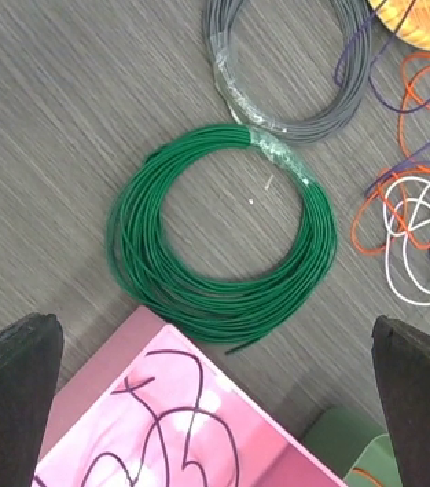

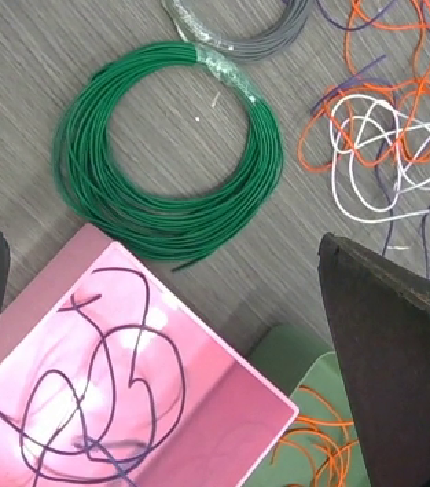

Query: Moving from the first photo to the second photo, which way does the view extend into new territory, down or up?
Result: down
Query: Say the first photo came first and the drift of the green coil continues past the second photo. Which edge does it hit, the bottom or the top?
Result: the top
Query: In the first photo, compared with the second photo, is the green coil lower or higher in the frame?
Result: lower
